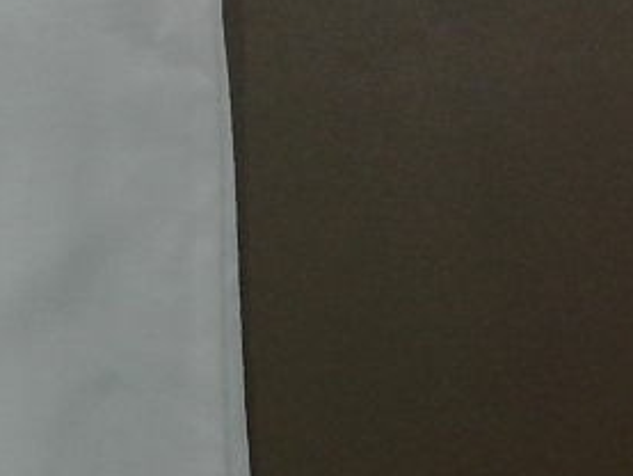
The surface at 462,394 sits 28.7 cm from the camera.
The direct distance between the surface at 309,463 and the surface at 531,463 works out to 5.7 cm.
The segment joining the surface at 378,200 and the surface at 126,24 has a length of 8.9 cm.
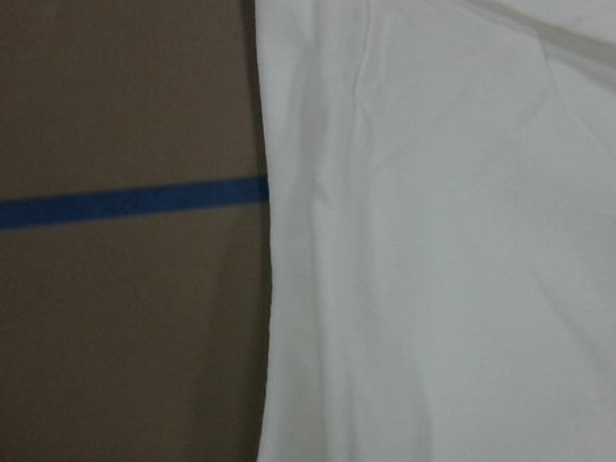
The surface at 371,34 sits 25.1 cm from the camera.
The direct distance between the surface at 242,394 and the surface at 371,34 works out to 15.0 cm.
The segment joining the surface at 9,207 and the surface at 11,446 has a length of 8.0 cm.
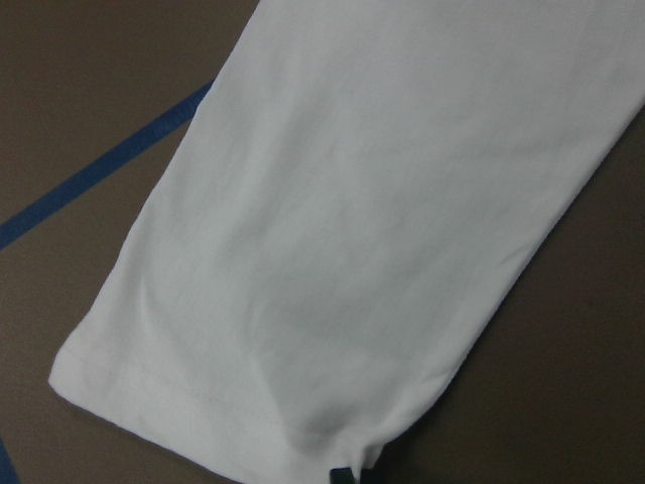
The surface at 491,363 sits 16.2 cm from the camera.
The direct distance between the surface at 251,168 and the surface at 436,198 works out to 7.4 cm.
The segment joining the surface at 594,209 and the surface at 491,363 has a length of 6.8 cm.
